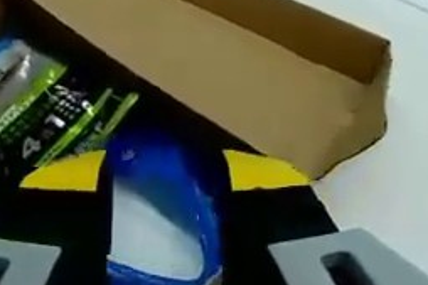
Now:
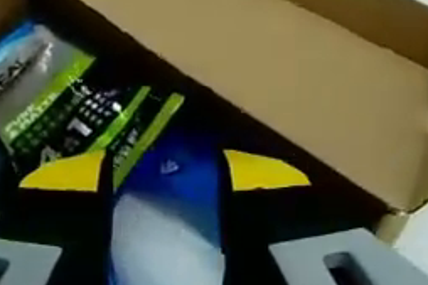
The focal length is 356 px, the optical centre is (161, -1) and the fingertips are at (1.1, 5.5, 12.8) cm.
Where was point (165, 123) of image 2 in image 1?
[123, 115]
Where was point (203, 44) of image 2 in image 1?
[155, 56]
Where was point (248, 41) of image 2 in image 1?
[192, 54]
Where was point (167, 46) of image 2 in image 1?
[129, 57]
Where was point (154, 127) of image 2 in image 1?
[114, 118]
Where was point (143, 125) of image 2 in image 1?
[106, 118]
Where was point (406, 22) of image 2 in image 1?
[338, 42]
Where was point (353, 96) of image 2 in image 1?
[277, 99]
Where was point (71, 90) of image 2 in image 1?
[47, 93]
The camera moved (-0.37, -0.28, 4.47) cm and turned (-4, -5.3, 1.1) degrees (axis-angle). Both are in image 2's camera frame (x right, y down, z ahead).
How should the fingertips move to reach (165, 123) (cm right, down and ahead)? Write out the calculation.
Same point in image 1: (123, 115)
Lens distortion: small
With the camera's turn undone = (123, 115) rotated by (4, 5.3, -1.1) degrees = (158, 88)
Parallax in y = 88 - 123 = -35 px
Pixels from centre = 88 - (-1) = 89 px
Depth = (focal length × move down - pixels from centre × move ahead) / parallax = (356 × (-0.28) - 89 × 4.47) / (-35) = (-99.68 - 397.83) / (-35) = -497.51 / (-35) = 14.2 cm
Right of the camera ≈ 0.2 cm
Down from the camera ≈ 5.2 cm
From the fingertips = (right, down, depth) - fingertips = (0.2, 5.2, 14.2) - (1.1, 5.5, 12.8) = (-0.9, -0.3, 1.4) cm
Would the fingertips close on that exact spot? maybe
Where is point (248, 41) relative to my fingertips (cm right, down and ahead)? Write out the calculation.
Same point in image 1: (192, 54)
Lens distortion: too large to triangulate
Depth ≈ 18.7 cm
Right of the camera ≈ 4.7 cm
Down from the camera ≈ 2.3 cm
From the fingertips = (right, down, depth) - fingertips = (4.7, 2.3, 18.7) - (1.1, 5.5, 12.8) = (3.6, -3.2, 5.9) cm
Would the fingertips close on that exact spot? no
